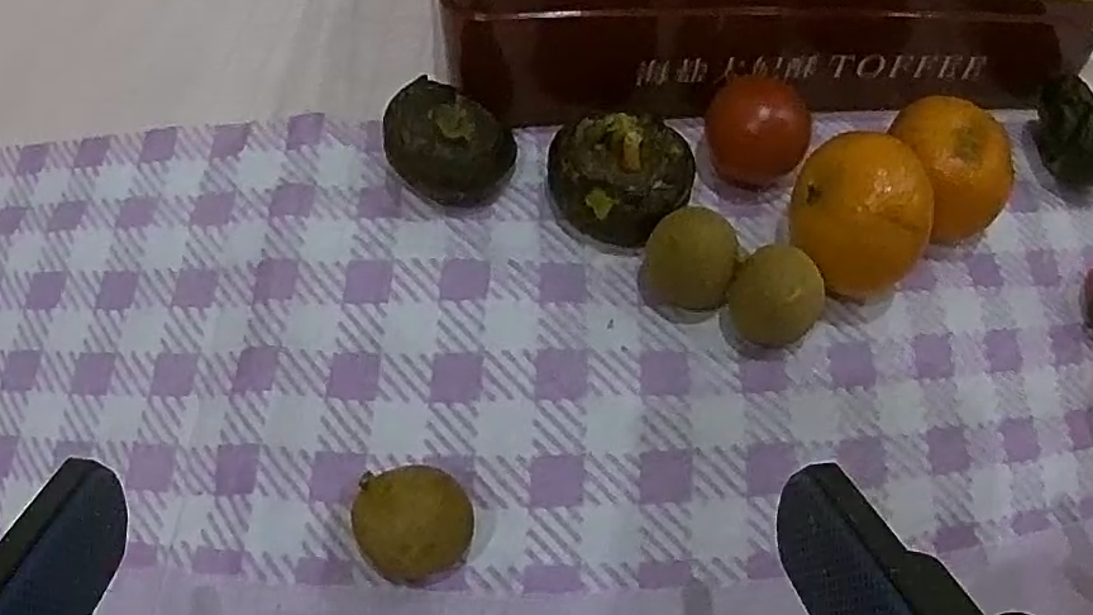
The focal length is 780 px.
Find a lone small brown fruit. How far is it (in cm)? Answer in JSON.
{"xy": [413, 523], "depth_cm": 15.3}
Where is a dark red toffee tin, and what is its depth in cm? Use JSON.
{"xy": [764, 74], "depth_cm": 20.8}
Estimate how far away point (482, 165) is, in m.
0.207
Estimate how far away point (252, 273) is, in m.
0.211
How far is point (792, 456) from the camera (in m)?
0.170
